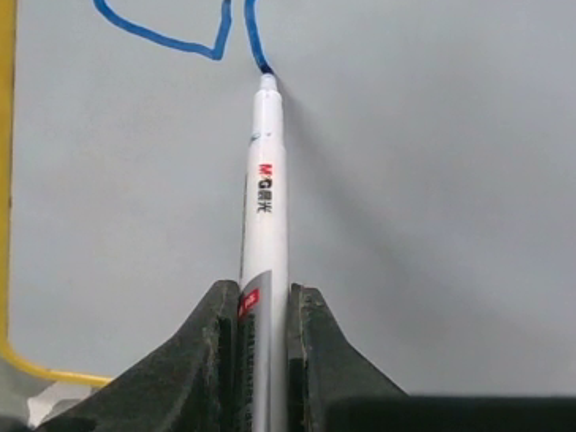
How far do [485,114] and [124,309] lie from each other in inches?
5.96

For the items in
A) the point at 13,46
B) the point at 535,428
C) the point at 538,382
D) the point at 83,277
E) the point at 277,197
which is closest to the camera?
the point at 535,428

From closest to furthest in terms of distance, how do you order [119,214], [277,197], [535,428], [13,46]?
[535,428]
[277,197]
[13,46]
[119,214]

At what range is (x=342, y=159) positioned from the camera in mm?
216

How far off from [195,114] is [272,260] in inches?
3.12

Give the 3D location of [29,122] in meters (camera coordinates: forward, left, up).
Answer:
(0.205, 0.077, 0.028)

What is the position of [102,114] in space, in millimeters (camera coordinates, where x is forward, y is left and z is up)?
(204, 55, 30)

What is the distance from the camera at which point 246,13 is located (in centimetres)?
18.2

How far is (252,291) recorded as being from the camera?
134 mm

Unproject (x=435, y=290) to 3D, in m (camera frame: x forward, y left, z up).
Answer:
(0.260, -0.056, -0.028)

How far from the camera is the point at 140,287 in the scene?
0.842 ft

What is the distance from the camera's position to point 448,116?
8.10 inches

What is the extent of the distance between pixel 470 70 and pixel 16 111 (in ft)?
0.435

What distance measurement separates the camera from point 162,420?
79mm

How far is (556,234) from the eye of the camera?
0.240 m

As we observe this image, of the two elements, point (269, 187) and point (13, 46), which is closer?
point (269, 187)

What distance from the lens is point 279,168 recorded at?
6.33 inches

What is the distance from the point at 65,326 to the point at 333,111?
0.469ft

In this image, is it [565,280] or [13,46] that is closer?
[13,46]

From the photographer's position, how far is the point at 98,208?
0.229 meters

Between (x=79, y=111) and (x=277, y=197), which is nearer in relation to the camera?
(x=277, y=197)

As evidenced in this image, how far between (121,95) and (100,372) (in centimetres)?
14.3

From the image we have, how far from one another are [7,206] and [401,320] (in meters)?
0.151
